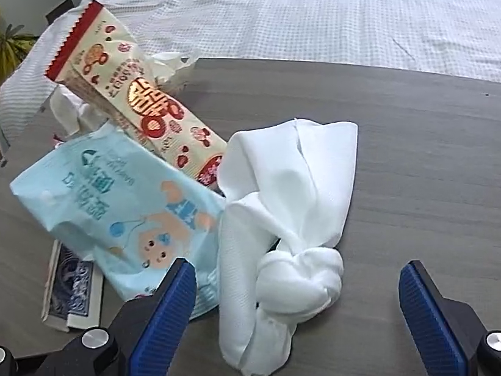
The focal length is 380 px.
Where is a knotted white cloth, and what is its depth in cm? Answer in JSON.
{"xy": [285, 178], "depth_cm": 14.1}
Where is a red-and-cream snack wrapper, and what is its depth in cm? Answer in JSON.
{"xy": [99, 63], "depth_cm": 15.1}
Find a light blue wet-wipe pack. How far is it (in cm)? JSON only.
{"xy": [126, 212], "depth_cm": 13.5}
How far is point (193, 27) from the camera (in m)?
0.466
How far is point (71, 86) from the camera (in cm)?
16.1
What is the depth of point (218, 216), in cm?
14.0
